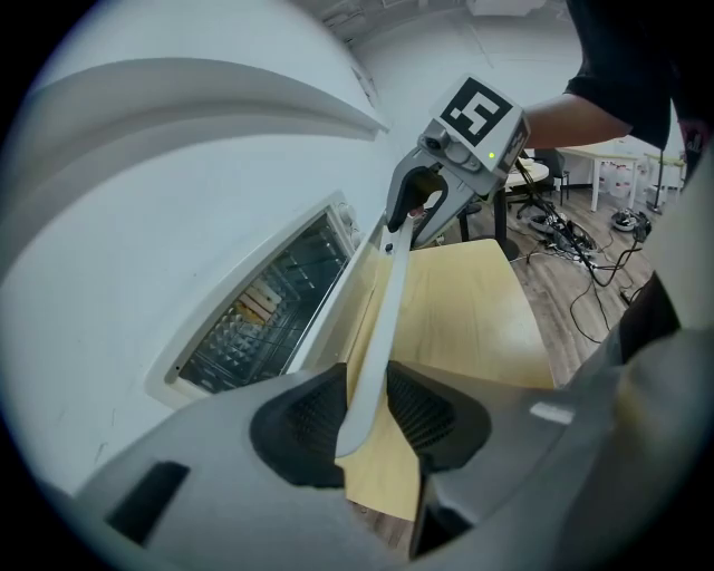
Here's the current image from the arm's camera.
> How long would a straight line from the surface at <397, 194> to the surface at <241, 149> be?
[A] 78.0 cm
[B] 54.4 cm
B
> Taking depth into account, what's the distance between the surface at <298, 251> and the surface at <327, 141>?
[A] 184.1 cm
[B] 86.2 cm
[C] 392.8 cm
B
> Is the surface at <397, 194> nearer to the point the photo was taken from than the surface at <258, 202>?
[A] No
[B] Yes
B
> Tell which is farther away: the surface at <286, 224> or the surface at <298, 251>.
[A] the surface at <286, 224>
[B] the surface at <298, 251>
B
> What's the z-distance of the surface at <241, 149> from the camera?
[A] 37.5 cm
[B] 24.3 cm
A
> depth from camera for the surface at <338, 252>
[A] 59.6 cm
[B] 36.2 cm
B
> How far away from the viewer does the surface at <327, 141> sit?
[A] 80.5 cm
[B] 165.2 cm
A
